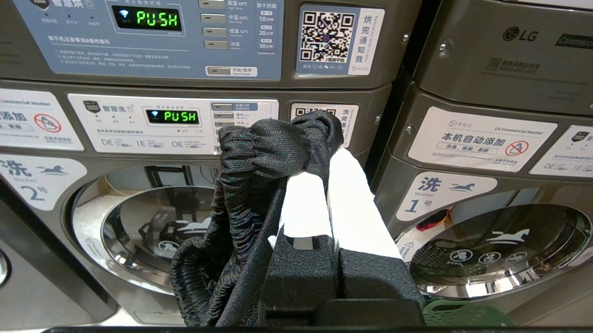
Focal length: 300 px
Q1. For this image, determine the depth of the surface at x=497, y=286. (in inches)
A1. 34.1in

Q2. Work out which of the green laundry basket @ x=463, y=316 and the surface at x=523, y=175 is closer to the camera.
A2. the surface at x=523, y=175

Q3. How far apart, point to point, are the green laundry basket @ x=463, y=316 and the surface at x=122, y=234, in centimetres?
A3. 103.0cm

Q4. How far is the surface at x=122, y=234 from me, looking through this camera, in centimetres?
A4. 66.1cm

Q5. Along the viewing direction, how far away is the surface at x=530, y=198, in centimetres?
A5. 58.1cm

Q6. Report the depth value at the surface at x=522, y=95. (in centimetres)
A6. 40.8cm

